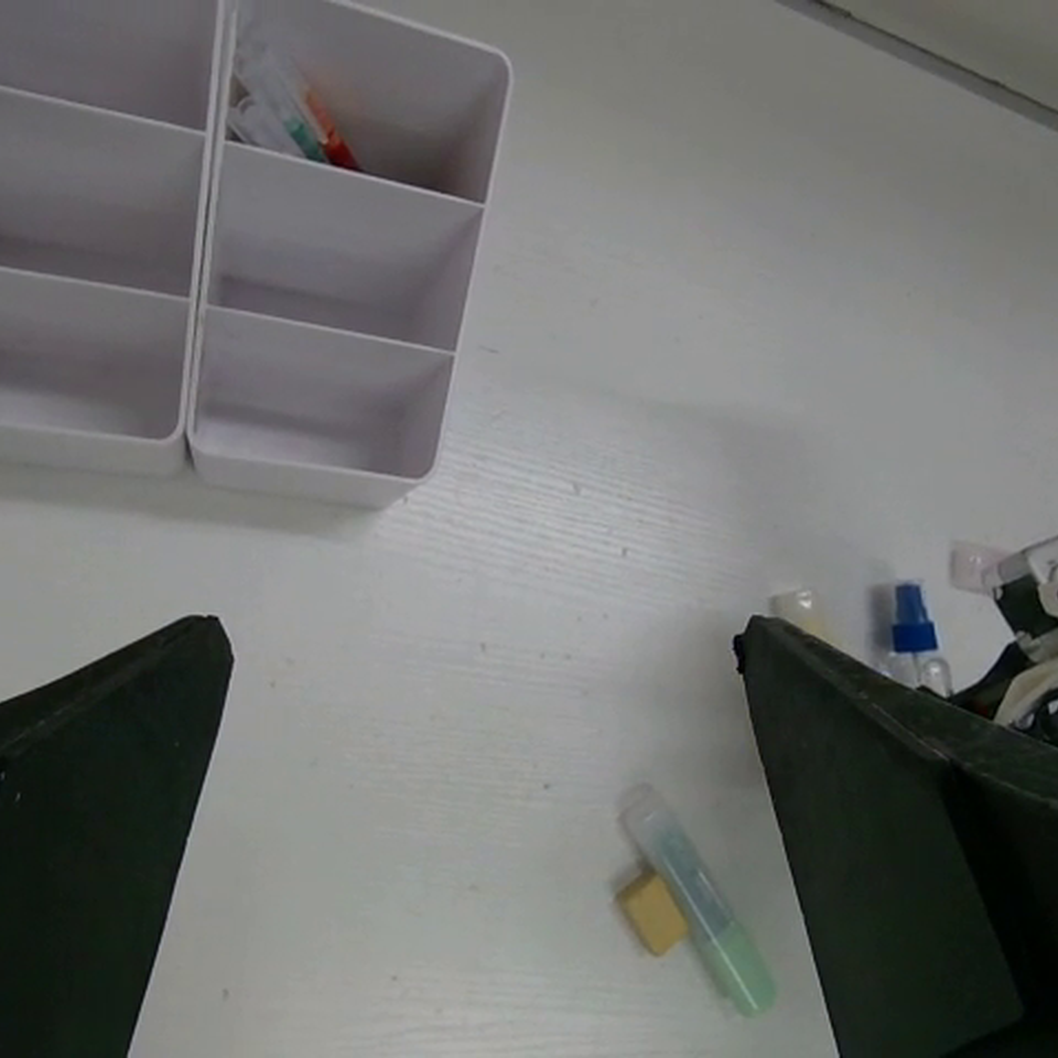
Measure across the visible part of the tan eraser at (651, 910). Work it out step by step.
Actual size ≈ 3.7 cm
Edges: (631, 877), (672, 945)
Size in the image = √((672 − 631)² + (945 − 877)²) = 79 px
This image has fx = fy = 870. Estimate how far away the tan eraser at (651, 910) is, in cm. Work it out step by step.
Distance from the camera = focal length × actual size / size in the image = 870 × 3.7 / 79 = 40.7 cm
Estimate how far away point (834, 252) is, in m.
0.51
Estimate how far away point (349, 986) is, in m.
0.37
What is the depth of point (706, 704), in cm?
44.7
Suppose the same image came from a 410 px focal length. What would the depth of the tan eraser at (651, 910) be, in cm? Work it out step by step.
Distance from the camera = focal length × actual size / size in the image = 410 × 3.7 / 79 = 19.2 cm
